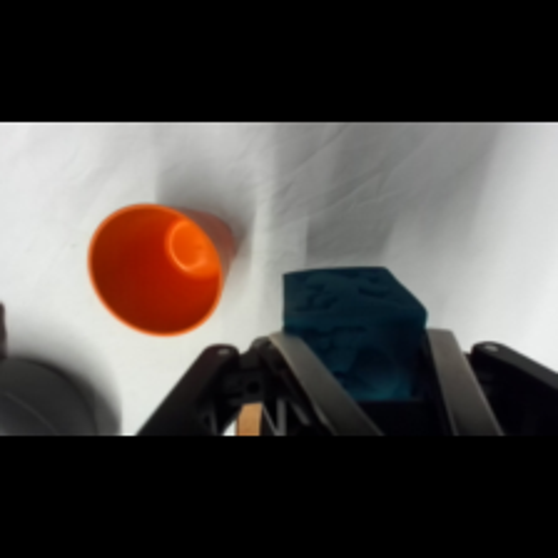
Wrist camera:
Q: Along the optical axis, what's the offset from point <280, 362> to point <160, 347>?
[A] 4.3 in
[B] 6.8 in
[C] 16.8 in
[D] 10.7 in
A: B
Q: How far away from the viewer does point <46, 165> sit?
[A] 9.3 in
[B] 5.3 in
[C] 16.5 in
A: A
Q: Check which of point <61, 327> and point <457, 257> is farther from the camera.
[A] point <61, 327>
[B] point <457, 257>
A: A
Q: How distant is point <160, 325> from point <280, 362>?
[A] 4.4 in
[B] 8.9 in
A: A
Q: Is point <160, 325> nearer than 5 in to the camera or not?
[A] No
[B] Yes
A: A
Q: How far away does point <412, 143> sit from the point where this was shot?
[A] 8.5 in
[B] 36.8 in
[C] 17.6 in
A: A
